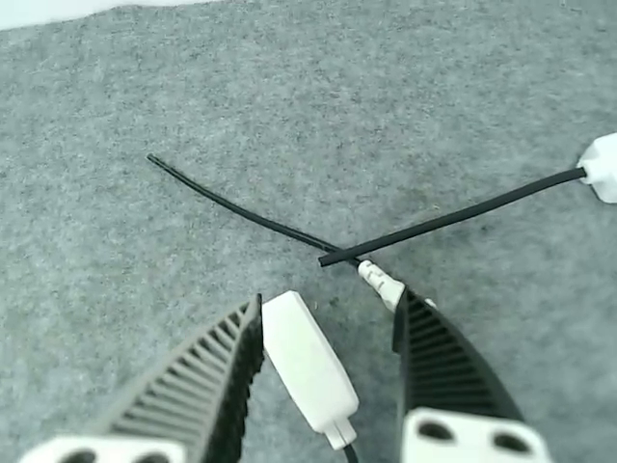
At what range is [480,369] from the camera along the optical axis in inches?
3.60

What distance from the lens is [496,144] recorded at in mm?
231

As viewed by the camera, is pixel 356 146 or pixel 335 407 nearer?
pixel 335 407

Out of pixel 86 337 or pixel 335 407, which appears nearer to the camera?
pixel 335 407

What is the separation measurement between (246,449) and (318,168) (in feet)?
0.449

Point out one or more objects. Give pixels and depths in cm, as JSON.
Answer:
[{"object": "white connector", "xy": [307, 362], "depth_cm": 15.7}]

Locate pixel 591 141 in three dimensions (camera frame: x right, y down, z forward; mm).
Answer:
(149, -48, 229)

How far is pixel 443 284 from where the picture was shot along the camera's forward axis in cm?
19.6

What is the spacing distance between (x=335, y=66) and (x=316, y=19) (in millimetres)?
45

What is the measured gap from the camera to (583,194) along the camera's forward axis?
0.214m

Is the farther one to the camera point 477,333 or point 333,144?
point 333,144

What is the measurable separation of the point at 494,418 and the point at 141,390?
0.068 meters

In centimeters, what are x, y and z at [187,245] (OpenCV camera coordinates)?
(-5.8, 0.6, 21.3)

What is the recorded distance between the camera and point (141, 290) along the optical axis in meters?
0.203

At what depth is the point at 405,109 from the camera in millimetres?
246

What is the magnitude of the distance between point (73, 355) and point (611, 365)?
0.742ft

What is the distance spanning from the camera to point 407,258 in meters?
0.203

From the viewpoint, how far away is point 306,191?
22.4 centimetres
